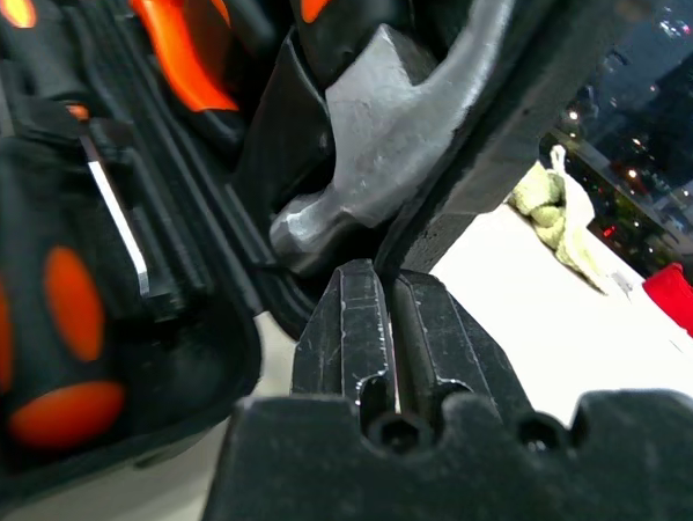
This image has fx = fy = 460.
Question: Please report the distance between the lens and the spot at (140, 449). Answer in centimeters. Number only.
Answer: 10.1

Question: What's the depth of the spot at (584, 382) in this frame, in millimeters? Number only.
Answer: 313

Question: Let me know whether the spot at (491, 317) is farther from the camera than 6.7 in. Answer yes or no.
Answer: Yes

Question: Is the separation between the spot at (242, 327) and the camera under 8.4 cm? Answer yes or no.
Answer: No

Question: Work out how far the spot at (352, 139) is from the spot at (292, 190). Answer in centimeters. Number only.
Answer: 3.8

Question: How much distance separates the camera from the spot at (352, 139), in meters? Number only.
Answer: 0.116

